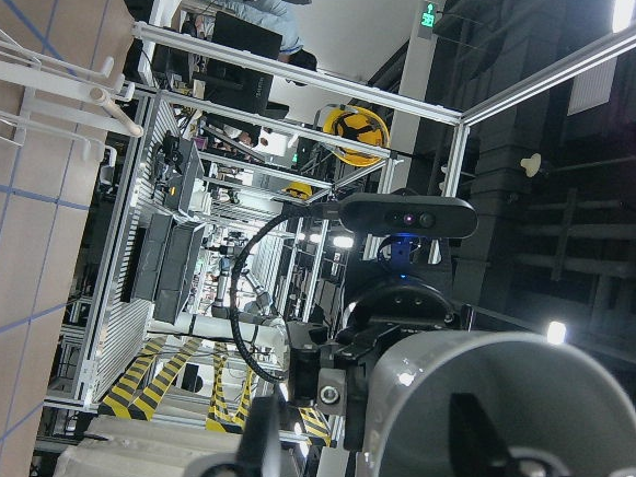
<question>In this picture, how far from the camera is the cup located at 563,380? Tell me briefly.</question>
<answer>Close to 16.7 cm.</answer>
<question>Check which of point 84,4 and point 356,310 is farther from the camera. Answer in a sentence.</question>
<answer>Point 84,4 lies farther out.</answer>
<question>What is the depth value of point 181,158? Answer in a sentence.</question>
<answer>The depth is 223.2 cm.</answer>
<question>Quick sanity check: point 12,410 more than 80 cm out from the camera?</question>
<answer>Yes.</answer>
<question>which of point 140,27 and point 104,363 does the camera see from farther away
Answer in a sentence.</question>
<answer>Point 104,363 lies farther out.</answer>
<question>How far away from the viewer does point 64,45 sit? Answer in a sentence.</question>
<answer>The depth is 87.8 cm.</answer>
